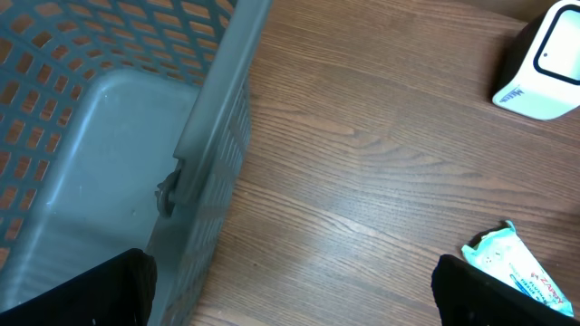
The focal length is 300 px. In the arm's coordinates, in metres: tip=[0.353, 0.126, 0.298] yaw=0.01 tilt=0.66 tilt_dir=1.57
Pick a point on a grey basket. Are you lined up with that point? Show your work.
Grey basket: pixel (107, 76)
Spot straight below the gripper: (287, 234)
Offset right in the picture ≈ -0.247 m
Offset up in the picture ≈ 0.207 m
Picture right, in the arm's axes = (cos(yaw), sin(yaw)) = (cos(0.01), sin(0.01)) = (1.000, 0.010)
Picture up, in the arm's axes = (-sin(yaw), cos(yaw)) = (-0.010, 1.000)
Move = offset right × picture right + offset up × picture up = -0.247 × (1.000, 0.010) + 0.207 × (-0.010, 1.000) = (-0.249, 0.205) m
Goal = tip + move = (0.353, 0.126) + (-0.249, 0.205) = (0.104, 0.331) m
Length of the move = √((-0.249)² + 0.205²) = 0.323 m
Lined up (within 0.02 m)? 0.323 ≥ 0.02, so no
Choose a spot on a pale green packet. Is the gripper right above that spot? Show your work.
Pale green packet: pixel (500, 254)
Spot straight below the gripper: (287, 234)
Offset right in the picture ≈ 0.270 m
Offset up in the picture ≈ -0.024 m
Picture right, in the arm's axes = (cos(yaw), sin(yaw)) = (cos(0.01), sin(0.01)) = (1.000, 0.010)
Picture up, in the arm's axes = (-sin(yaw), cos(yaw)) = (-0.010, 1.000)
Move = offset right × picture right + offset up × picture up = 0.270 × (1.000, 0.010) + (-0.024) × (-0.010, 1.000) = (0.270, -0.021) m
Goal = tip + move = (0.353, 0.126) + (0.270, -0.021) = (0.623, 0.105) m
Length of the move = √(0.270² + (-0.021)²) = 0.271 m
Lined up (within 0.02 m)? 0.271 ≥ 0.02, so no
